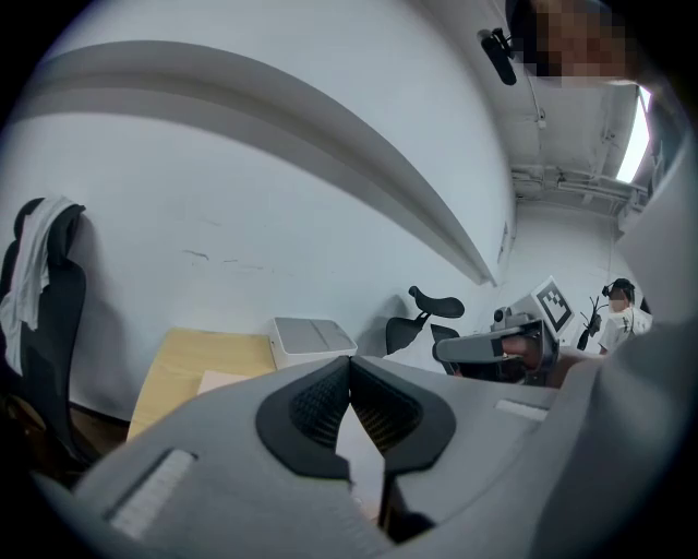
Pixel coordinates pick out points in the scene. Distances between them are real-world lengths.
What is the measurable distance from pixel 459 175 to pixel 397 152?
55.5 centimetres

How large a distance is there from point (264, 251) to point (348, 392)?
0.519m

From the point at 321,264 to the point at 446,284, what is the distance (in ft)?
3.874

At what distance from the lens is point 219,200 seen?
1.269 feet

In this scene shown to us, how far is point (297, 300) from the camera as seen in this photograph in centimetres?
61.3

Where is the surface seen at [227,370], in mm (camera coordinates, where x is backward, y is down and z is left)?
(-358, 260, 342)

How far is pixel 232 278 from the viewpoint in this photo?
1.534 ft

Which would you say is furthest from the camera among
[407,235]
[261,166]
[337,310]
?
[407,235]

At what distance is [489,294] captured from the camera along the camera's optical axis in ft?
8.228

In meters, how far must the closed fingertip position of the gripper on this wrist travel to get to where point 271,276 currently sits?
0.514

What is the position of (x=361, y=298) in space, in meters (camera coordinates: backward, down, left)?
(-0.795, 0.104, -0.054)

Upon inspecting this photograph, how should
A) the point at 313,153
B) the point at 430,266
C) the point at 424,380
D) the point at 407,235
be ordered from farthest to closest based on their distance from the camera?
the point at 430,266
the point at 407,235
the point at 313,153
the point at 424,380

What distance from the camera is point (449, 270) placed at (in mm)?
1286

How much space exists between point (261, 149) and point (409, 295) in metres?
1.047

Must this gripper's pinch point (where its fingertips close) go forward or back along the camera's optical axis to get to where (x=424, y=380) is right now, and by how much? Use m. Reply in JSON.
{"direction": "back", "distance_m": 0.038}

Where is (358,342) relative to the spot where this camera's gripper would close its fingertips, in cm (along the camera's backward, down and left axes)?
(-76.0, 30.6, -3.5)

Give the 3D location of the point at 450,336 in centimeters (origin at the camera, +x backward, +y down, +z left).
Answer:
(-92.5, 38.2, -64.3)

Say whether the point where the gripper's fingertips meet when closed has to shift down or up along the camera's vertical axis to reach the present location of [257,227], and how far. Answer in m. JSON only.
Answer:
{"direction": "up", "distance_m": 0.211}

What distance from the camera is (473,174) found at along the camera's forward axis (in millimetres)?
874

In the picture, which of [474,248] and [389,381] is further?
[474,248]

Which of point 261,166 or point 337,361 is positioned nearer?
point 337,361

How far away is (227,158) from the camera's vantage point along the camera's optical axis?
35.9 cm

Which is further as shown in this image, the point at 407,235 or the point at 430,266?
the point at 430,266

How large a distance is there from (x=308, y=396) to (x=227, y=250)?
1.753 feet

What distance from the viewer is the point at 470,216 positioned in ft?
3.070

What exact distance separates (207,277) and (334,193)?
523 millimetres

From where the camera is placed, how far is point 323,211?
574 mm
